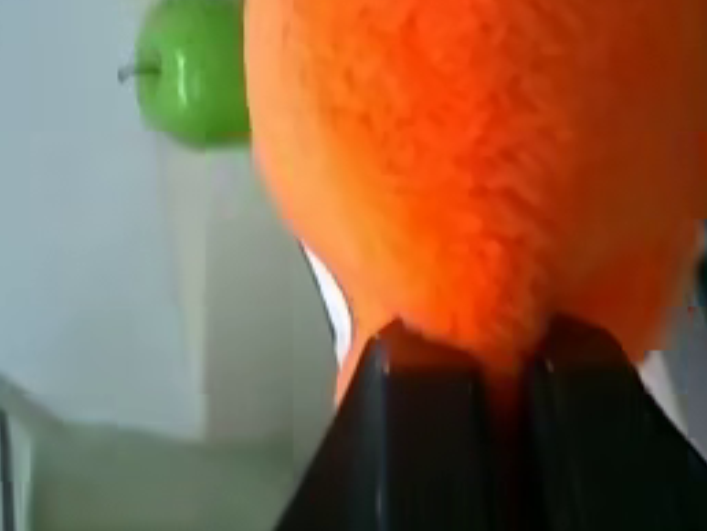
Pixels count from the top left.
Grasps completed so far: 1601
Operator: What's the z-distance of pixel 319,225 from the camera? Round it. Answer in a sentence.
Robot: The distance between the camera and pixel 319,225 comes out to 4 inches.
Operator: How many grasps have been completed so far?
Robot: 1601 grasps
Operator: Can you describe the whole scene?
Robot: A large, fuzzy orange object fills much of the view, right at the tips of a gripper's two black fingers. A glossy green apple with a short stem is partly hidden behind it. The background is a plain, pale surface that looks whitish to grey-green and is out of focus.
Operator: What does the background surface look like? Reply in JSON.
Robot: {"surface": "plain and pale", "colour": "whitish to grey-green"}
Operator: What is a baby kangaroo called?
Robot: A joey
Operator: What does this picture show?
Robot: A close-up of a fuzzy orange object at the tips of two dark gripper fingers, with a shiny green apple, real or fake, off to the side.
